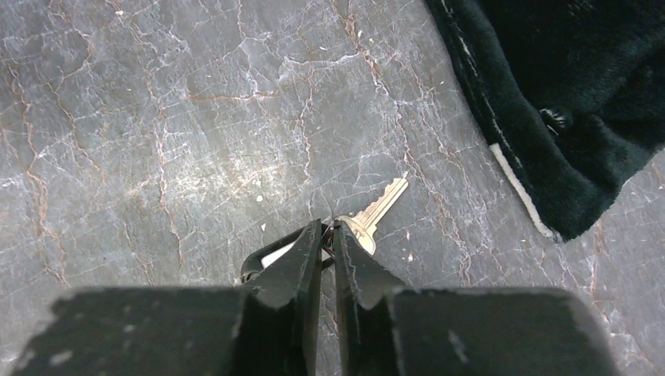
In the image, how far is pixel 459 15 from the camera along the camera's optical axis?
17.0cm

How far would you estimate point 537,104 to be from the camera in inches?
6.56

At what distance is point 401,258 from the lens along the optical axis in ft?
0.530

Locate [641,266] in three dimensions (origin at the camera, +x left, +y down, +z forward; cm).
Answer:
(-15.7, 3.9, 16.9)

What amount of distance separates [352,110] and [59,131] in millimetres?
141

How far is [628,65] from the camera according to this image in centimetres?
14.2

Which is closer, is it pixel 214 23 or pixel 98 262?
pixel 98 262

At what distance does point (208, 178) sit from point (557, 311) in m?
0.154

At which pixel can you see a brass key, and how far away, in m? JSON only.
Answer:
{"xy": [379, 210], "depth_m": 0.164}

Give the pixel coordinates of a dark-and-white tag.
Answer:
[270,257]

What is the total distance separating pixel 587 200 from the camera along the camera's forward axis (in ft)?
0.502

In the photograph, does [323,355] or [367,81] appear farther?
[367,81]

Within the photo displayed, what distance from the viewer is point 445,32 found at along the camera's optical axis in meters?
0.177

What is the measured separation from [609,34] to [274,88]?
0.146 metres

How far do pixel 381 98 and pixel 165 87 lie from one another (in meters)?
0.109

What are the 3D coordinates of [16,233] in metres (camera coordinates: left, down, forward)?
(0.142, 0.020, 0.152)

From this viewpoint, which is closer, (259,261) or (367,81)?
(259,261)

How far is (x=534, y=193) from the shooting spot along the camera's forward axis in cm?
15.9

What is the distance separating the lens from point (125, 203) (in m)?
0.157
